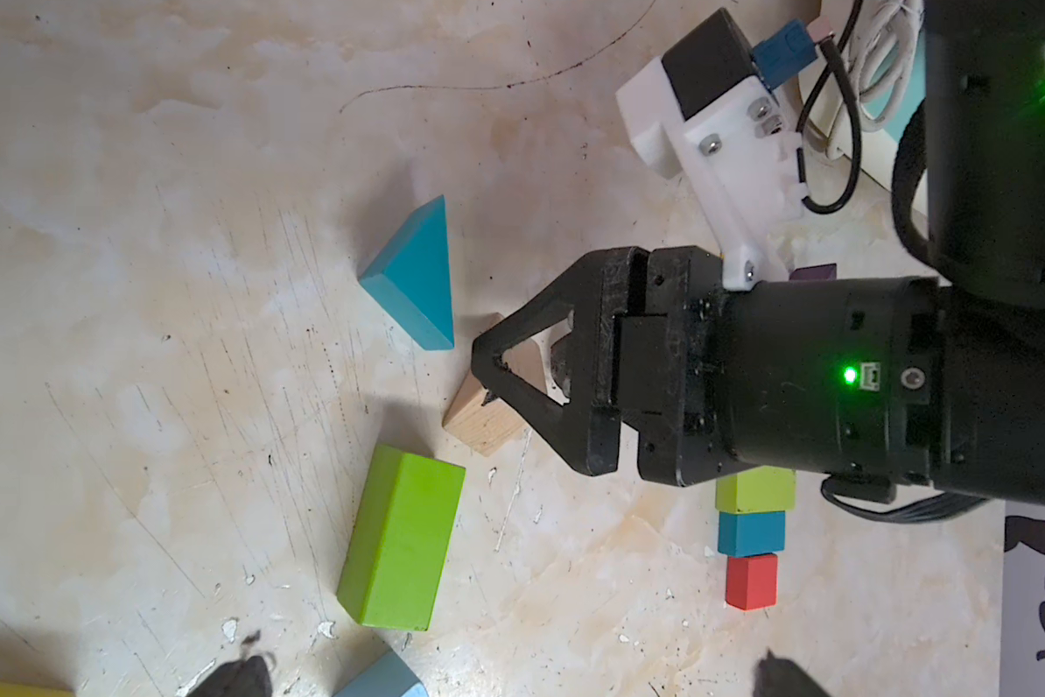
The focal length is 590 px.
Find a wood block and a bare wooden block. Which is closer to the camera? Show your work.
Wood block: pixel (414, 486), depth: about 22.2 cm
Bare wooden block: pixel (478, 420), depth: about 26.8 cm
Comparison: 22.2 < 26.8
Answer: wood block
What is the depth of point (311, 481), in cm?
23.0
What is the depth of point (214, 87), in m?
0.21
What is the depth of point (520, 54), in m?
0.28
